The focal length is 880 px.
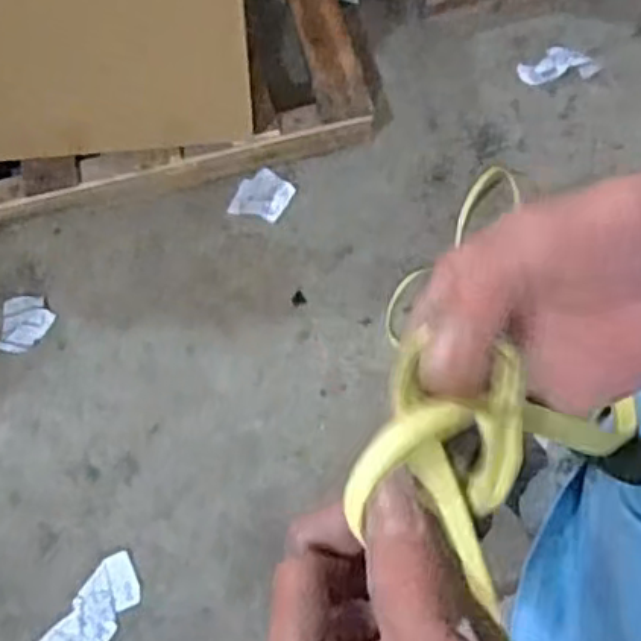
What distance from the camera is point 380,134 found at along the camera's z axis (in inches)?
59.70

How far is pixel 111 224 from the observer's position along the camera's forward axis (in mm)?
1499

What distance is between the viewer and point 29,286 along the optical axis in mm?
1469

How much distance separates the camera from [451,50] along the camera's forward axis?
5.272ft

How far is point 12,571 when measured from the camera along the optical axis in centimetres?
133.1

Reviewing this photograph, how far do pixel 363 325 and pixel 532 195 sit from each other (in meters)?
0.376

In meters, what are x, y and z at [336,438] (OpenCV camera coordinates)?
(0.023, 0.182, 1.430)

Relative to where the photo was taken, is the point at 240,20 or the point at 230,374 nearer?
the point at 240,20

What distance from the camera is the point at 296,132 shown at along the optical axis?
1.472 metres

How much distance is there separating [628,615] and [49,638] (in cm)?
108.3

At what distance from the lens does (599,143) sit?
1538 millimetres

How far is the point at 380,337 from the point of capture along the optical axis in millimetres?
1393

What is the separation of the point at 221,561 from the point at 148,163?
25.40 inches

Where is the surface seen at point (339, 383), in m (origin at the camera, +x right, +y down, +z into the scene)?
(0.028, 0.095, 1.416)

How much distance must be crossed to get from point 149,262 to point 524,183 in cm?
64.6

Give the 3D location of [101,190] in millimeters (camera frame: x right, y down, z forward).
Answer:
(-372, -223, 1462)

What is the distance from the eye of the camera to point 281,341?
1.388m

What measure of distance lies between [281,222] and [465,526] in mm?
1250

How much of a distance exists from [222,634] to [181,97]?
810mm
